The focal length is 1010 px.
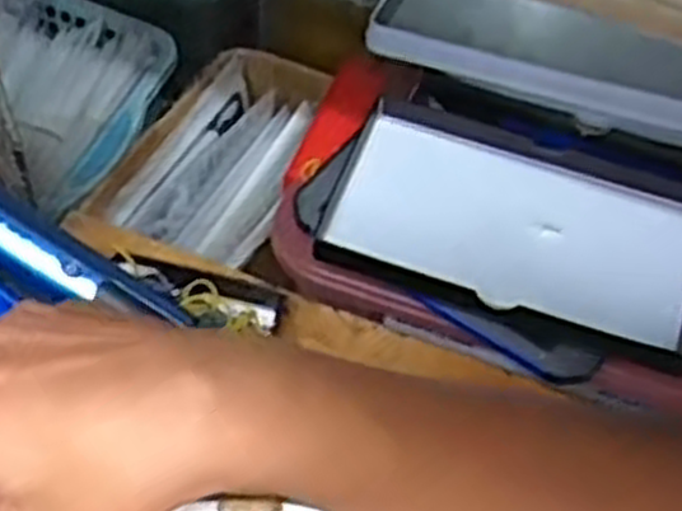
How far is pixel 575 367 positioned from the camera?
1.582 feet

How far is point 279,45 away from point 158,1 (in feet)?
0.29

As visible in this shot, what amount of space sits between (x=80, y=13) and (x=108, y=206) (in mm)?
180

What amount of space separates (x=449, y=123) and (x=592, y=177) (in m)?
0.08

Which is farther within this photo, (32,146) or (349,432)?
(32,146)

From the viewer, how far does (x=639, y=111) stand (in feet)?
1.61

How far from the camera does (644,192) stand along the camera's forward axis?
0.51 meters

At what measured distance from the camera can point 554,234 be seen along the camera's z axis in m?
0.51

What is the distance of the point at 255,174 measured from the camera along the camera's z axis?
23.73 inches

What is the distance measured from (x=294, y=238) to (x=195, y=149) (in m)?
0.14

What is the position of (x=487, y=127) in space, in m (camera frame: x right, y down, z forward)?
(0.074, -0.063, 0.529)

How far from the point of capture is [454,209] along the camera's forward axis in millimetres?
505

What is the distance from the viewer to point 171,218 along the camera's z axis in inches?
23.86

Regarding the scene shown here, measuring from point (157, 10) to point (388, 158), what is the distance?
0.29 meters

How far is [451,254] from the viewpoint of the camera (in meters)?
0.49

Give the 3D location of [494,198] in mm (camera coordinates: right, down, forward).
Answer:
(76, -27, 515)

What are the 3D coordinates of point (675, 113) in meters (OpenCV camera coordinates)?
(0.153, -0.064, 0.482)

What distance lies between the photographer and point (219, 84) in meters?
0.65

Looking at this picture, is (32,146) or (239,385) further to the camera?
(32,146)

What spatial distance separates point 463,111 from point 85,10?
304 mm
